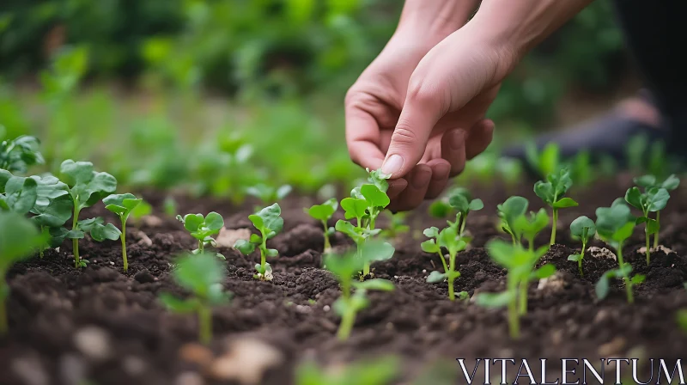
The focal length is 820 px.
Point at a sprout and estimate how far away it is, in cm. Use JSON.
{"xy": [85, 198], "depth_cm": 58.5}
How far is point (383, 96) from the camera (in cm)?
70.7
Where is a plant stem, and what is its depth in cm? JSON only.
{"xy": [513, 311], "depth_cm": 49.4}
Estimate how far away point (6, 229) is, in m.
0.438
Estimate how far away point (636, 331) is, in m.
0.489
